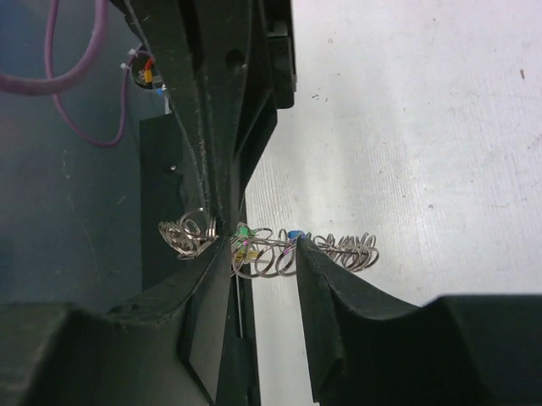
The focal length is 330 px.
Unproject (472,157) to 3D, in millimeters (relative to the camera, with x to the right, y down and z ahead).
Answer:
(231, -50, 376)

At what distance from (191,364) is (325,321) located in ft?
0.104

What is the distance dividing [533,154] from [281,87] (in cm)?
33.3

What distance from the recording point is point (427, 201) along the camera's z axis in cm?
37.9

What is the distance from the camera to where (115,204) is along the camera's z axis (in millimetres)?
491

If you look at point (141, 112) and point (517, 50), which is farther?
point (141, 112)

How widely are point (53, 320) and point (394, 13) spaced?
511 millimetres

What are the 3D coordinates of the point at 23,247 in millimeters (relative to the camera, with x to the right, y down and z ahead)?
(-391, 73, 524)

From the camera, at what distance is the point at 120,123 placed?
513 millimetres

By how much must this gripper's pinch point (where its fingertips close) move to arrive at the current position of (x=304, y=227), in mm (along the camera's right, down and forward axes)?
(46, 13, 263)

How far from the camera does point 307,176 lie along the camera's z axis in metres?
0.423

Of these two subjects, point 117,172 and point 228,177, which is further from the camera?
point 117,172

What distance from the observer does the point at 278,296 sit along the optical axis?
40.5 cm

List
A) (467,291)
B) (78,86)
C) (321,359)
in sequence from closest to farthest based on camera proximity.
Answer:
1. (321,359)
2. (467,291)
3. (78,86)

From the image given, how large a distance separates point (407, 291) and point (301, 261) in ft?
0.953

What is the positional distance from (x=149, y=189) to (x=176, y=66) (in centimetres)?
36.9

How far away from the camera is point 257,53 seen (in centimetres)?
15.5

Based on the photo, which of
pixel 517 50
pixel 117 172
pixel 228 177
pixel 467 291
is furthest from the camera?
pixel 117 172

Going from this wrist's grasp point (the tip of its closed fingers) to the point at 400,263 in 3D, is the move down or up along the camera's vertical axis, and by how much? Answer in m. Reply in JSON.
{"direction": "down", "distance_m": 0.051}

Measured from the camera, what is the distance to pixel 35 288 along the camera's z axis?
503 mm

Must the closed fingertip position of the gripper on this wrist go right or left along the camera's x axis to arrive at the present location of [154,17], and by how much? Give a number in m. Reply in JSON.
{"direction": "left", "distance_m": 0.041}

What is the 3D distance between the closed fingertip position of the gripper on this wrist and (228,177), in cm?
3.4

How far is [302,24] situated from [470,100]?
0.243 meters

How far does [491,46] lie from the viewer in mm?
392

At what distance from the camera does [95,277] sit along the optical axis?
0.478 metres

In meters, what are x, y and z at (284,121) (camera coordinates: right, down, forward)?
(0.020, -0.107, 0.445)

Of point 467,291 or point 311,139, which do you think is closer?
point 467,291
